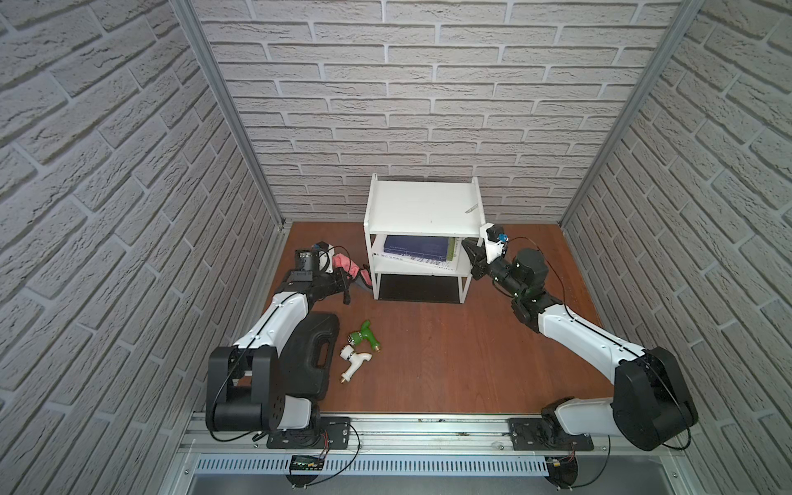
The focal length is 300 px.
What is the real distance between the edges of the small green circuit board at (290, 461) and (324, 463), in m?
0.084
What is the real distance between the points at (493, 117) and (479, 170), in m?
0.195
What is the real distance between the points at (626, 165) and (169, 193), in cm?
125.2
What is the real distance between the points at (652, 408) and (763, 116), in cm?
58.7
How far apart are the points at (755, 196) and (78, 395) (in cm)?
127.1
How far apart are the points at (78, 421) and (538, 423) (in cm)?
94.1
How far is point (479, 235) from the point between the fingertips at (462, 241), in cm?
10.4
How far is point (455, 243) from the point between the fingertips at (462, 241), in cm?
10.4
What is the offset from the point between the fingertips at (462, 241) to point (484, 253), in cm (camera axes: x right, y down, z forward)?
3.3, 3.0, -9.5
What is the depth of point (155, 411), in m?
0.661
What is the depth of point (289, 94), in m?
0.873
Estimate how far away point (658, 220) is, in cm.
80.0
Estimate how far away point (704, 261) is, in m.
0.673
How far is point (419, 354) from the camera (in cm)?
88.6
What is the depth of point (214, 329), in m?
0.858
